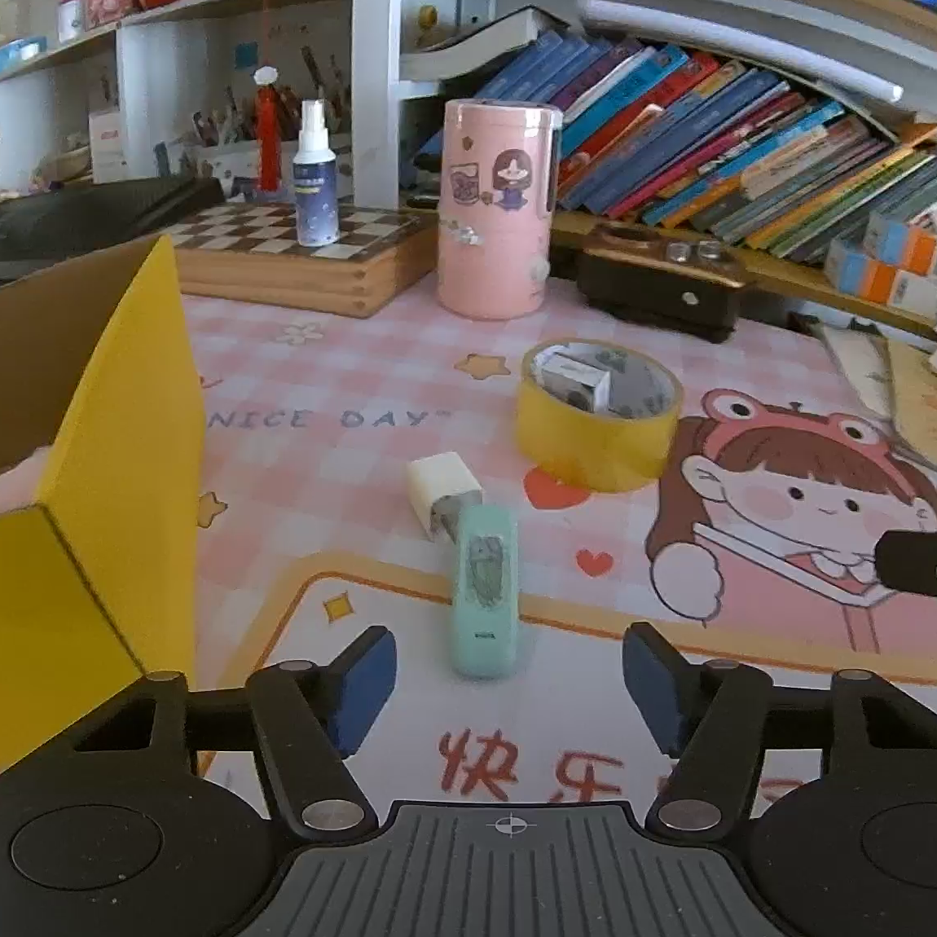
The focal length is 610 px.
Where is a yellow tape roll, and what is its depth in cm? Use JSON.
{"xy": [597, 415], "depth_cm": 29.8}
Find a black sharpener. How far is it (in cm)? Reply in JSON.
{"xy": [662, 279], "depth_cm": 44.1}
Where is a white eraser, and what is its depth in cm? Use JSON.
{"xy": [444, 489], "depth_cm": 26.4}
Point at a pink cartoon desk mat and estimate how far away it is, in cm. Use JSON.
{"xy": [365, 385], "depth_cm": 36.9}
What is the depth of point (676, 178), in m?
0.527
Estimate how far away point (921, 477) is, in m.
0.343
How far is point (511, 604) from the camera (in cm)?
22.5
